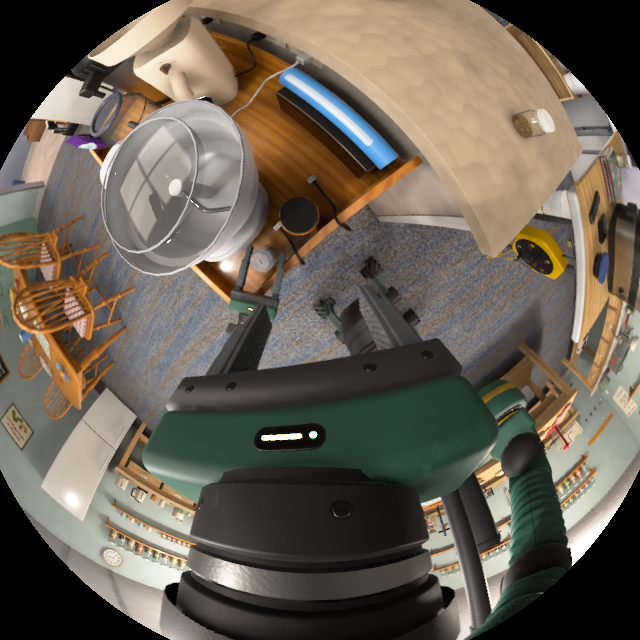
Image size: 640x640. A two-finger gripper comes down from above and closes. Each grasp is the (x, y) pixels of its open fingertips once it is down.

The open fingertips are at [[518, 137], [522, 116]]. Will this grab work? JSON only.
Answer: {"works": true}

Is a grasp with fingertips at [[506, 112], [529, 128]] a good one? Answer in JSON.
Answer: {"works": true}

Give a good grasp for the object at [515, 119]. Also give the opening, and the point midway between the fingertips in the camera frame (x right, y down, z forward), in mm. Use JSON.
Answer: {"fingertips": [[511, 111], [527, 141]], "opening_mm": 78, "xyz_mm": [448, -434, 168]}

